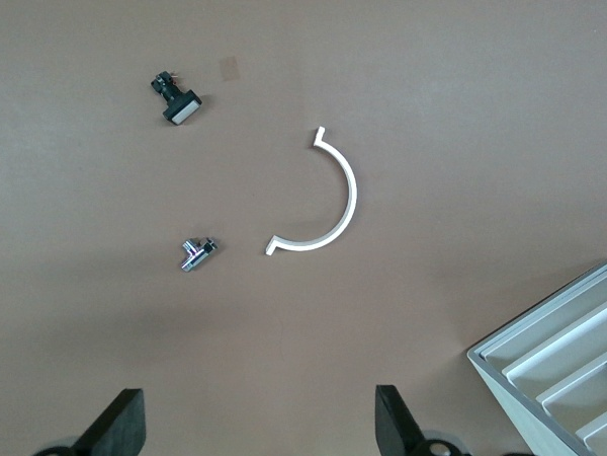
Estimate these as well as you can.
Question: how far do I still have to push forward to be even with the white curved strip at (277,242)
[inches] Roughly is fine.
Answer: 16

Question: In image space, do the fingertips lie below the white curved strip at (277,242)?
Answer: yes

